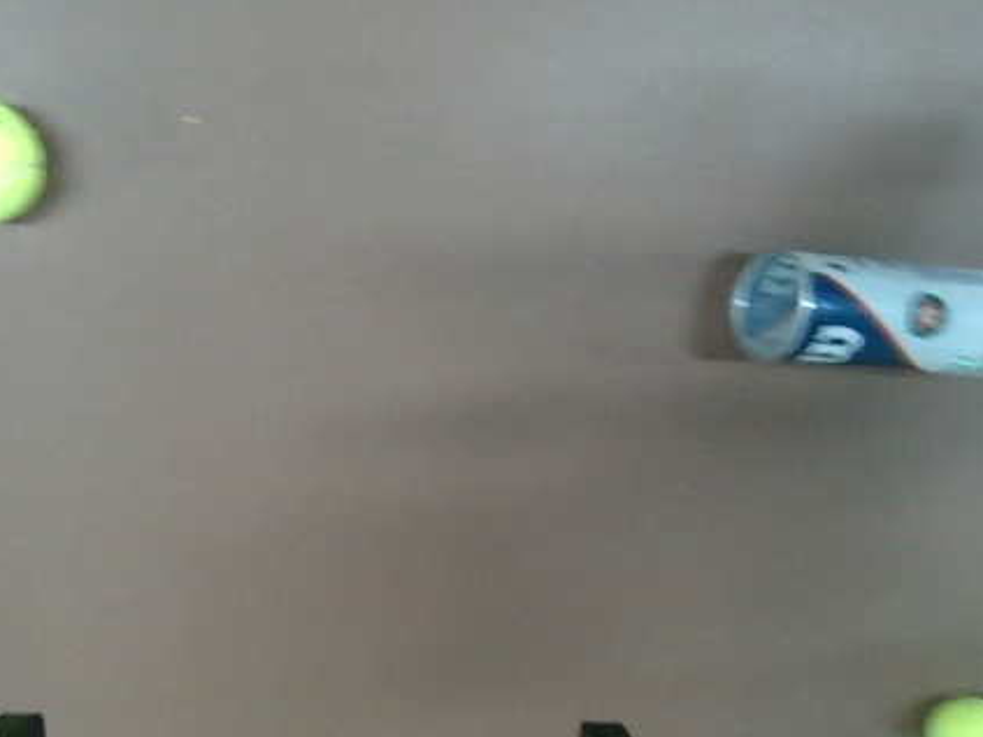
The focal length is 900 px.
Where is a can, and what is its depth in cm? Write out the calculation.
Pixel: (805, 305)
Edges: (896, 366), (903, 264)
Size in pixels = √((903 - 896)² + (366 - 264)²) = 102 px
Actual size ≈ 6.7 cm
Depth = focal length · actual size / size in pixels = 900 · 6.7 / 102 = 59.1 cm
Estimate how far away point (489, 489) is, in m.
0.641
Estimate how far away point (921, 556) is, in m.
0.726
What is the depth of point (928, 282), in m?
0.591
